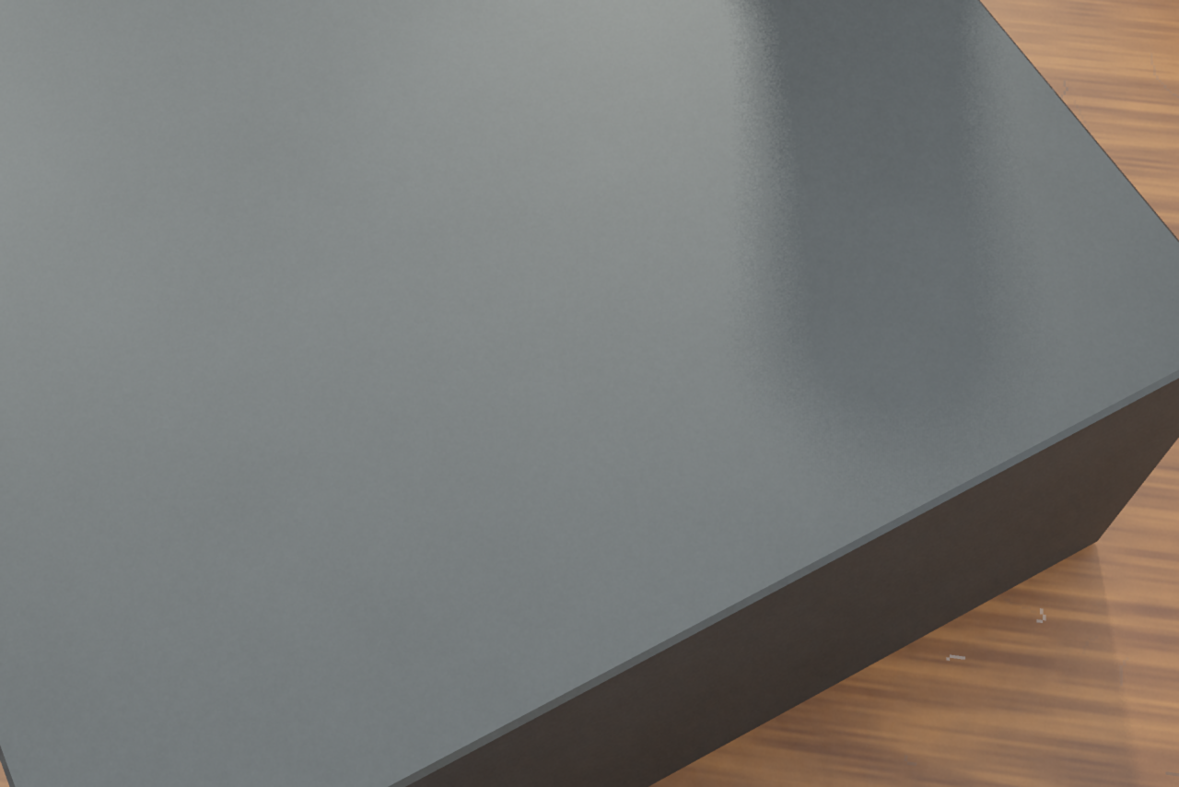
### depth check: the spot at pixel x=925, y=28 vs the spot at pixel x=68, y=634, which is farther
The spot at pixel x=925, y=28

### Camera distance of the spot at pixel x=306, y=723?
7.3 inches

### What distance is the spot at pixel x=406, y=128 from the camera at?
8.9 inches

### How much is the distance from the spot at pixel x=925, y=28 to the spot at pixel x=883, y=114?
0.7 inches

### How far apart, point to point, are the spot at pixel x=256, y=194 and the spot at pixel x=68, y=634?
2.7 inches

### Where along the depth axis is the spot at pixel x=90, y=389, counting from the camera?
8.2 inches

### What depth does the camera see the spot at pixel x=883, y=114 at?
8.8 inches

